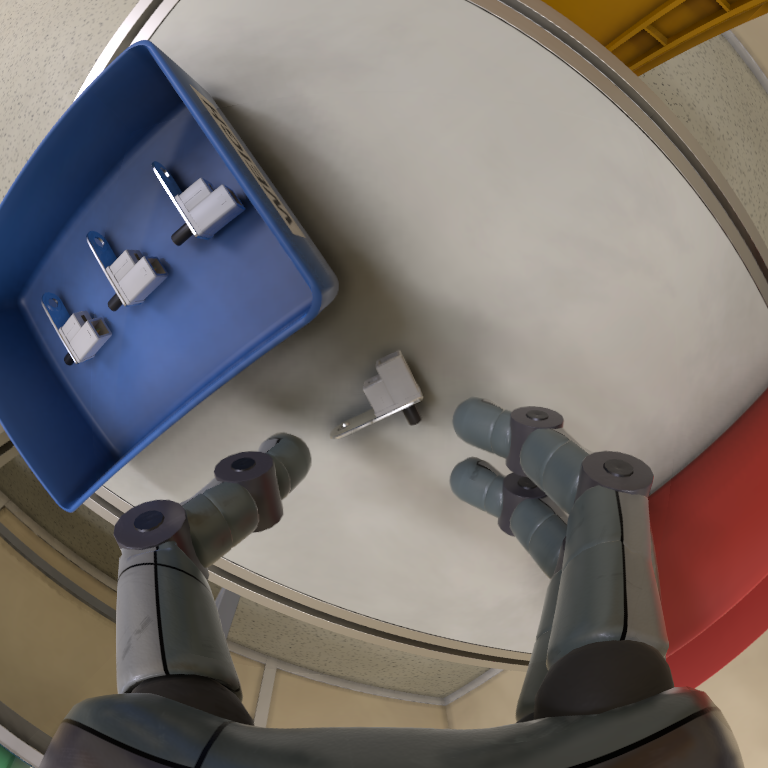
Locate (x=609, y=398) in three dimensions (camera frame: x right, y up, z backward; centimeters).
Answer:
(11.7, -0.8, -17.0)

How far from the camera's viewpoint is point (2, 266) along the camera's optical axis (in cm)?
10.4

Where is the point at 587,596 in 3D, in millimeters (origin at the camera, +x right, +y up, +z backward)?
(29, -30, -42)

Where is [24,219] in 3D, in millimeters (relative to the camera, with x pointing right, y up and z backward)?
(-156, 71, -96)

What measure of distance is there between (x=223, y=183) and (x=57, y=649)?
5.171ft

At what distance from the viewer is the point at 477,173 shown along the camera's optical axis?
0.443 ft

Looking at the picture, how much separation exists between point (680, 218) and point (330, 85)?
0.18 m

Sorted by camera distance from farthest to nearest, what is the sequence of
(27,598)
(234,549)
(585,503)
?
(27,598)
(234,549)
(585,503)

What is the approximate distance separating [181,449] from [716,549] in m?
0.29

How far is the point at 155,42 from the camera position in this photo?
103 mm

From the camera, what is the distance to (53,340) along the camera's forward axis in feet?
0.48

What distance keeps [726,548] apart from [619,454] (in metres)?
0.15

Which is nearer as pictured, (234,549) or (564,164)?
(564,164)

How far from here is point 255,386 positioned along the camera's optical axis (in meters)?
0.16

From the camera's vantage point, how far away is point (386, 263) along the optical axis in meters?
0.15

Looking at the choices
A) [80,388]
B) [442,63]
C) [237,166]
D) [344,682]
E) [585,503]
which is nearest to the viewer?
[585,503]

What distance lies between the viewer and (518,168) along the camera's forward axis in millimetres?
134

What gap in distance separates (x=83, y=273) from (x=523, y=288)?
211mm

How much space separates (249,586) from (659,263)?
12.05 inches

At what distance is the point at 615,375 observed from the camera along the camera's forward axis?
166mm

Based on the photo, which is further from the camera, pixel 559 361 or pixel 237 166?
pixel 559 361

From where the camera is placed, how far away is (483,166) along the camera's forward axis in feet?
0.44

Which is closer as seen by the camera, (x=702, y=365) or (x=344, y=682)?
(x=702, y=365)
